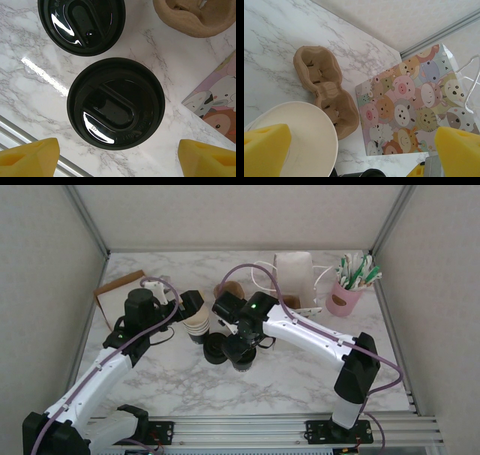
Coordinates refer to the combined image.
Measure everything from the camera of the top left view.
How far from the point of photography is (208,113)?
0.190m

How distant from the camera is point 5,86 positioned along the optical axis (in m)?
0.232

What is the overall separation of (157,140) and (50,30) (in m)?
0.242

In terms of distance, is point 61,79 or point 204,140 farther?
point 204,140

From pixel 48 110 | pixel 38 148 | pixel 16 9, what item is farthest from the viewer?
pixel 48 110

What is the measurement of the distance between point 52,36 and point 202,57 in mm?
221

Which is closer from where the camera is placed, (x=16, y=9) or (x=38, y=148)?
(x=38, y=148)

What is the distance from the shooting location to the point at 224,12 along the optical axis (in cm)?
16.9

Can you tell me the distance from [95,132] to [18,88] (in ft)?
0.604

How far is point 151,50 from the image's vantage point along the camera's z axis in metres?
0.226

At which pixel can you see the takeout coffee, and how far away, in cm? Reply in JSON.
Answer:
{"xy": [116, 103], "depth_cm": 11.7}

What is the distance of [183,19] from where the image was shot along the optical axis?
0.165 m

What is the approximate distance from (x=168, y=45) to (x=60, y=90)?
18.6 centimetres

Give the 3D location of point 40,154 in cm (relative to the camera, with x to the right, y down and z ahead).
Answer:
(-4.0, 3.3, 7.4)

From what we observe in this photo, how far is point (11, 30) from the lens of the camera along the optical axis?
0.211m

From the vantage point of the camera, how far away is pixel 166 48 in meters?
0.226

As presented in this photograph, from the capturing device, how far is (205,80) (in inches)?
9.48

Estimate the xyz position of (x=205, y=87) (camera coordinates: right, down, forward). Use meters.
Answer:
(0.140, -0.003, 0.229)
